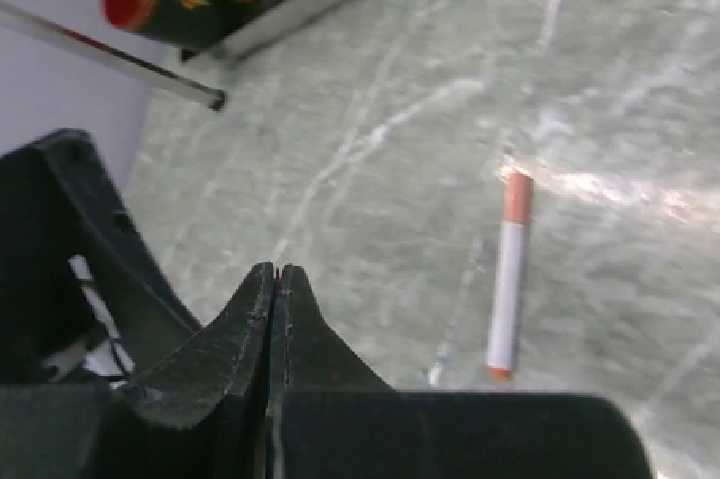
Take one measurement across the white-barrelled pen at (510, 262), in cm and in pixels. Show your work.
True size ≈ 12.3 cm
Edge pixels: (499, 377), (520, 172)
Size in pixels = √((520 - 499)² + (377 - 172)²) = 206 px
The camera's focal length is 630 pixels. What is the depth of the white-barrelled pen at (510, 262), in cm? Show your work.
Distance = focal length × true size / size in pixels = 630 × 12.3 / 206 = 37.6 cm
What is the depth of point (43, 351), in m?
0.224
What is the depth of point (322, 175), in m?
0.515
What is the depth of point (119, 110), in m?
0.785
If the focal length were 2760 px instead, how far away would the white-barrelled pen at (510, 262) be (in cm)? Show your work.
Distance = focal length × true size / size in pixels = 2760 × 12.3 / 206 = 164.8 cm
